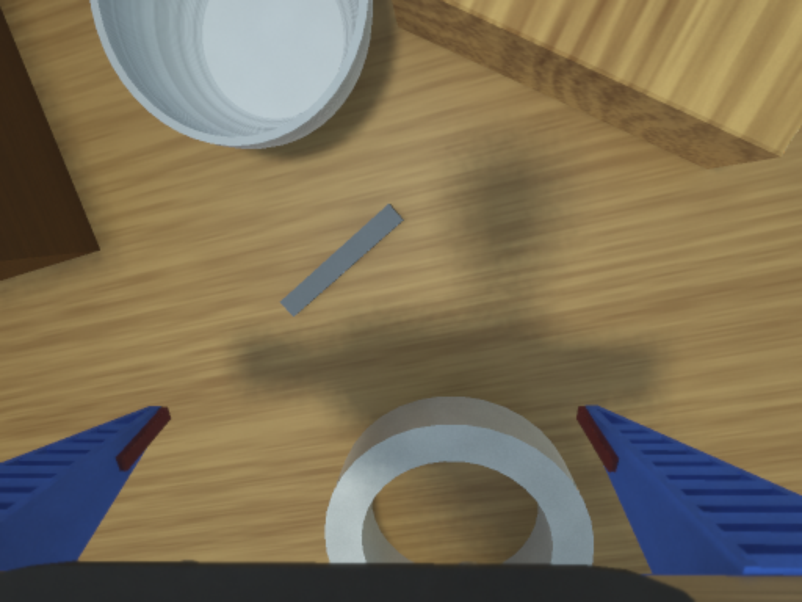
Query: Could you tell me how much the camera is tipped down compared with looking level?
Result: Roughly 77 degrees
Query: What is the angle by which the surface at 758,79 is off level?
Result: Roughly 0 degrees
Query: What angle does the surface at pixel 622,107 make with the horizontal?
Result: Roughly 90 degrees
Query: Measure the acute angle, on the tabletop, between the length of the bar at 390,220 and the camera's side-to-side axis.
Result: Roughly 41 degrees
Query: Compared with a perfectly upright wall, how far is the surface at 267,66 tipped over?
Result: Roughly 90 degrees
